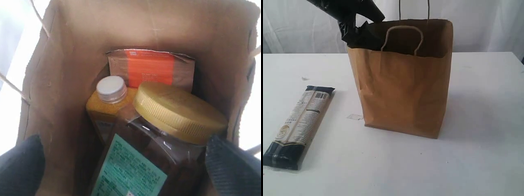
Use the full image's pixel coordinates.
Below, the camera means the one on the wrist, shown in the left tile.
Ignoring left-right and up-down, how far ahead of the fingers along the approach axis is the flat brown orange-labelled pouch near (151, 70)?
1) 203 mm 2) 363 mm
1
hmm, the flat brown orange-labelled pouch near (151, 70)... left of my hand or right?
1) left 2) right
2
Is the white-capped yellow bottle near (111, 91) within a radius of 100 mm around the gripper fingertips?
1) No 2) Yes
1
